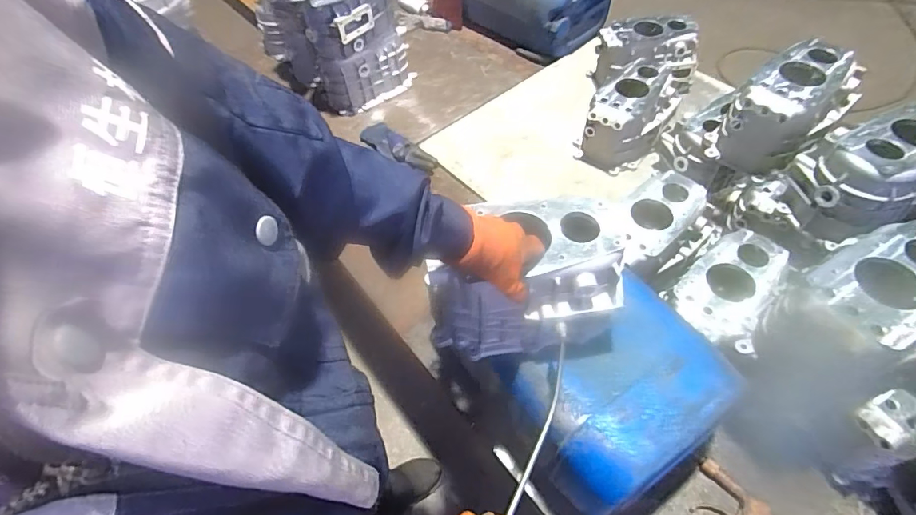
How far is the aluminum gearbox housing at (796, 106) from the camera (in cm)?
89.8
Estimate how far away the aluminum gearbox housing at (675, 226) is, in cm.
93.4
